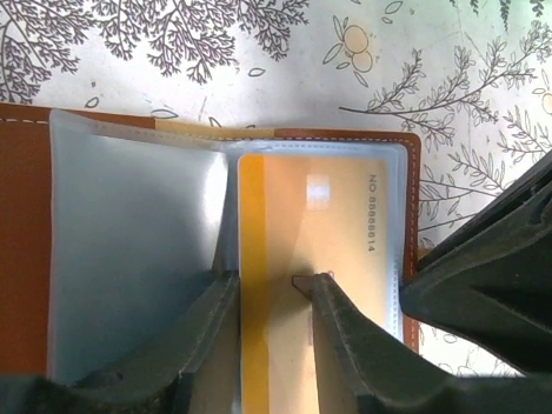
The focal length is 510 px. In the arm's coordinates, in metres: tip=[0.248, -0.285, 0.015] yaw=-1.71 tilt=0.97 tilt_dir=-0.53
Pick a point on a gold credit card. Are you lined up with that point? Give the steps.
Gold credit card: pixel (314, 214)
Spot straight below the gripper: (279, 283)
Offset right in the picture ≈ 0.010 m
Offset up in the picture ≈ 0.020 m
Picture right, in the arm's axes = (cos(yaw), sin(yaw)) = (cos(-1.71), sin(-1.71)) = (-0.139, -0.990)
Picture up, in the arm's axes = (-sin(yaw), cos(yaw)) = (0.990, -0.139)
Move = offset right × picture right + offset up × picture up = 0.010 × (-0.139, -0.990) + 0.020 × (0.990, -0.139) = (0.018, -0.013) m
New position = tip + move = (0.248, -0.285) + (0.018, -0.013) = (0.266, -0.298) m
Length of the move = √(0.018² + (-0.013)²) = 0.022 m
Lined up (within 0.02 m)? 0.022 ≥ 0.02, so no
